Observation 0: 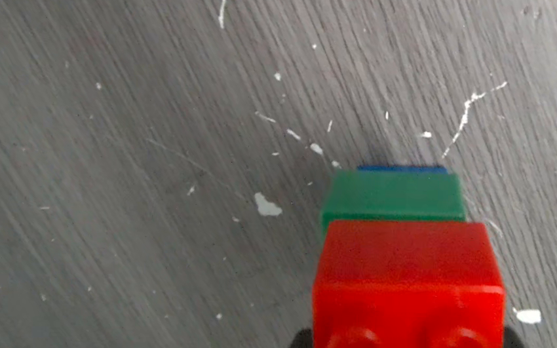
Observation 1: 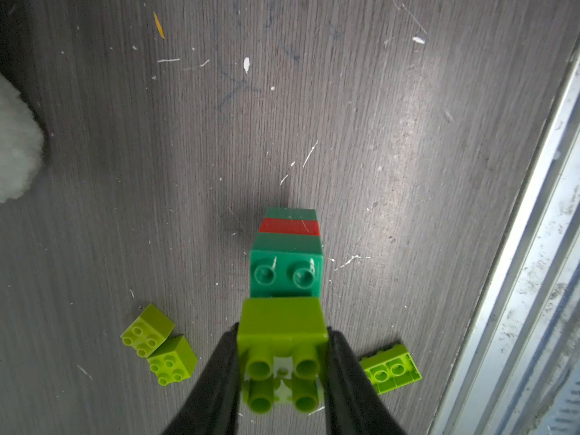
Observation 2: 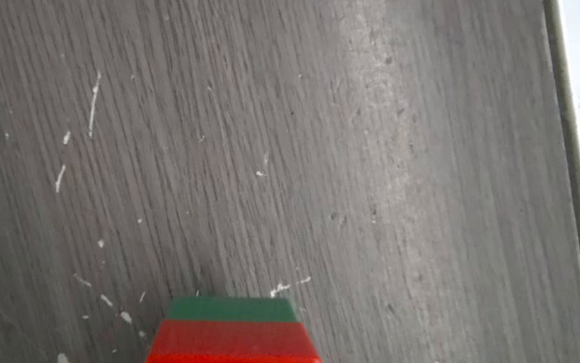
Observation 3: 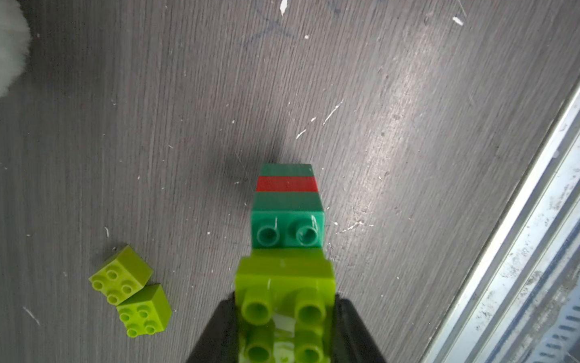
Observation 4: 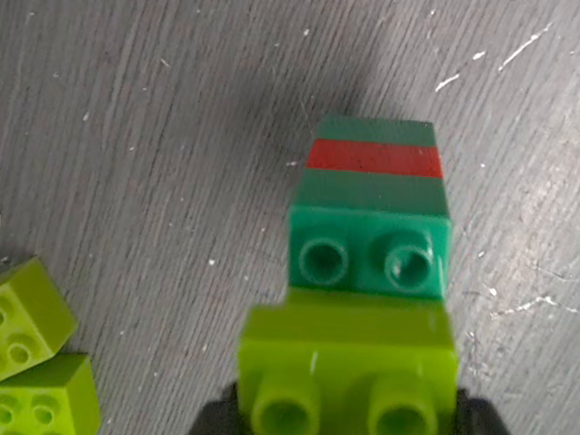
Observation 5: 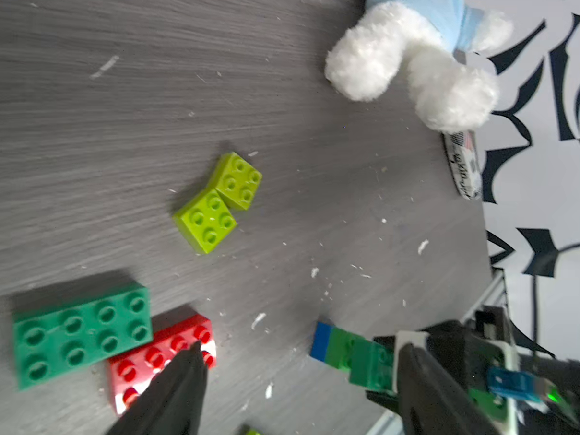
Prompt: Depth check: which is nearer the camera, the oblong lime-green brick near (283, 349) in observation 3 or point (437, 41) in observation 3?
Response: the oblong lime-green brick near (283, 349) in observation 3

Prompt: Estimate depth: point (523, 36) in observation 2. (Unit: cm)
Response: 16.9cm

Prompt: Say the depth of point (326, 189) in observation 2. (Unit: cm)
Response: 15.8cm

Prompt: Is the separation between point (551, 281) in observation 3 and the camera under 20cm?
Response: no

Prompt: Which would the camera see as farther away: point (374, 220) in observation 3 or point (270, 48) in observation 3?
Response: point (374, 220) in observation 3

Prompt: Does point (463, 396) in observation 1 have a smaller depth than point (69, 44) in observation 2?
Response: no

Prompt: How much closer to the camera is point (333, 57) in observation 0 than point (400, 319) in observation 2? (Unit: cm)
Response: 2.3cm

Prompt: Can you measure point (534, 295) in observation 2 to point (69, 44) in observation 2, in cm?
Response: 18.7cm

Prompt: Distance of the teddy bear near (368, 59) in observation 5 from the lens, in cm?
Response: 28.7cm

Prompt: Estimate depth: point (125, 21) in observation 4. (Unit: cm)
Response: 20.3cm

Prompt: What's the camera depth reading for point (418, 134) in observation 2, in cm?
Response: 16.3cm

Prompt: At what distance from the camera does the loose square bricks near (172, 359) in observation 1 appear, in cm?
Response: 22.3cm

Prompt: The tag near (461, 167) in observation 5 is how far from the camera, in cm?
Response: 54.1cm

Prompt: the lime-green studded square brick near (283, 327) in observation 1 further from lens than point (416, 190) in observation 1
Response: no

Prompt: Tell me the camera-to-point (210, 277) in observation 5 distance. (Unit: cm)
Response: 25.6cm

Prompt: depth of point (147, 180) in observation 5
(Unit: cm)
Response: 22.2cm

